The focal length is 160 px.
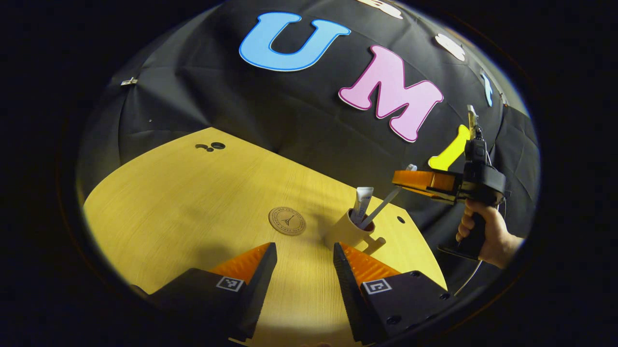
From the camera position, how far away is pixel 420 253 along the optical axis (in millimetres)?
432

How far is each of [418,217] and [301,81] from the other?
3.405 ft

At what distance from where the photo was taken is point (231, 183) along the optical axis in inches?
14.03

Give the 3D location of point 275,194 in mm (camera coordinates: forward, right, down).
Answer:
(399, -88, 54)

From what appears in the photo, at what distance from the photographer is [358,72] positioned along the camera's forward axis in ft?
1.208

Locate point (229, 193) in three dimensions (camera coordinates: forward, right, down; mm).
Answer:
(324, -185, 42)

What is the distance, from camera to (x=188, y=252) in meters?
0.159

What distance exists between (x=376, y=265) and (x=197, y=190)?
1.158ft

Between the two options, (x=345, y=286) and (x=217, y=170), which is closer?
(x=345, y=286)

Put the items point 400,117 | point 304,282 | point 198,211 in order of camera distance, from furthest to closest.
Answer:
point 400,117, point 198,211, point 304,282

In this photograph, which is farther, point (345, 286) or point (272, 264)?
point (272, 264)

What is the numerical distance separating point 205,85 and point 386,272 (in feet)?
2.446

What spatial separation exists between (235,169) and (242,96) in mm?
314

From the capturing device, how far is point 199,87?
1.318 feet

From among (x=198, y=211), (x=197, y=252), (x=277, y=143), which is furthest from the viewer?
(x=277, y=143)

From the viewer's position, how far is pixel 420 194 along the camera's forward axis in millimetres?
667

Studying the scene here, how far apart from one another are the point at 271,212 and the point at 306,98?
1.353 feet

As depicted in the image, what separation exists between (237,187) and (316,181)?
29.8 centimetres

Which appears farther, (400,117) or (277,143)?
(277,143)

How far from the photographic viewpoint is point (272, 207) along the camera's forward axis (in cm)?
35.4

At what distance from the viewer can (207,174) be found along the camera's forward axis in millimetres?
335

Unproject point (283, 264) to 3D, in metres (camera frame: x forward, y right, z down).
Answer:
(0.231, -0.045, 0.177)

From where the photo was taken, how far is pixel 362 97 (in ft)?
1.381
